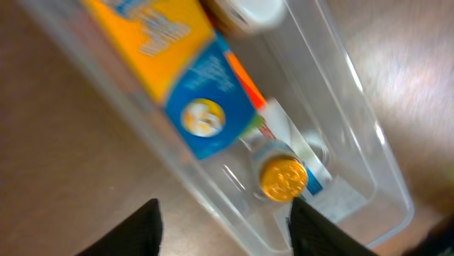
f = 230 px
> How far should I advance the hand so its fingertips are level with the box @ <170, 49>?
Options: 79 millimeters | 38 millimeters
79 millimeters
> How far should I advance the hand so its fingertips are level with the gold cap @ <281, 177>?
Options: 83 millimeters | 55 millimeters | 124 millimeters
83 millimeters
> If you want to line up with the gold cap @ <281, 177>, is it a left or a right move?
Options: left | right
right
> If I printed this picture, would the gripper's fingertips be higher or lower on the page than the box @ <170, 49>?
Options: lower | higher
lower
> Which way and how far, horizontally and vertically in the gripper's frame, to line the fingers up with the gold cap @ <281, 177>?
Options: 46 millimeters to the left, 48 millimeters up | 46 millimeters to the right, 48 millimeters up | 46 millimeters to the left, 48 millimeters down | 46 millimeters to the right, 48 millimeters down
46 millimeters to the right, 48 millimeters down
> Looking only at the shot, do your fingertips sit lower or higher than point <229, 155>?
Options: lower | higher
lower
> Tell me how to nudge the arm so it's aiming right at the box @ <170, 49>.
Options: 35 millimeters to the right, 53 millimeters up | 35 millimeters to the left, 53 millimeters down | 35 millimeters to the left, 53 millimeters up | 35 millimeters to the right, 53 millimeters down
35 millimeters to the left, 53 millimeters up
